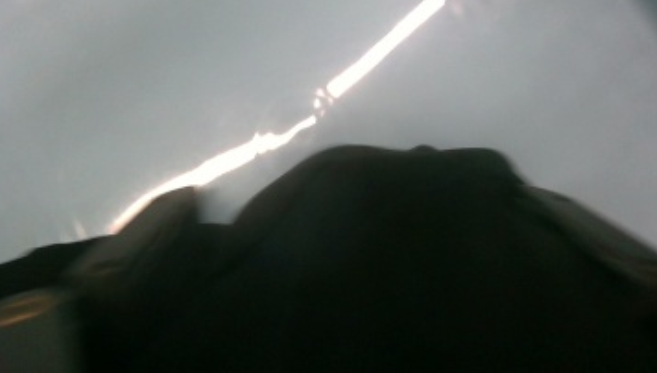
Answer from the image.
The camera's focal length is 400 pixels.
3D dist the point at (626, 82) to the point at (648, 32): 1.6 cm
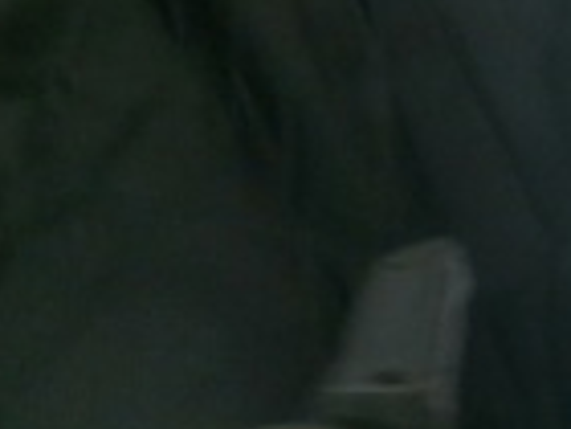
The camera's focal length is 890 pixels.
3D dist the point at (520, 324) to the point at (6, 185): 9.8 cm
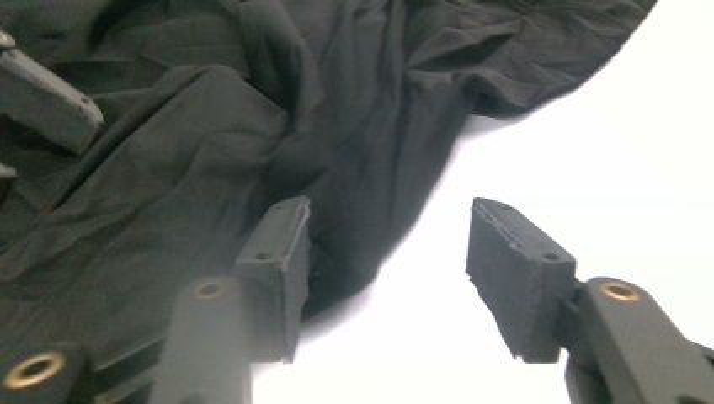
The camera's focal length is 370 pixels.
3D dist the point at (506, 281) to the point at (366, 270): 6.0 cm
